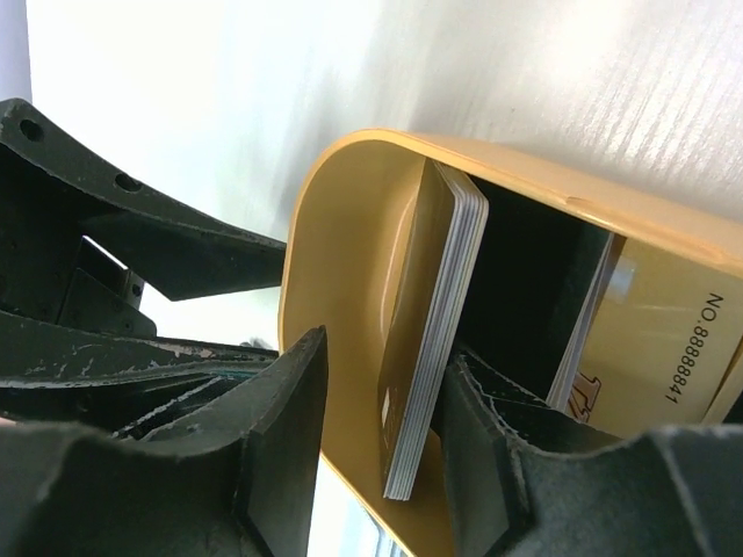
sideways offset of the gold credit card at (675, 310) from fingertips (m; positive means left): -0.060
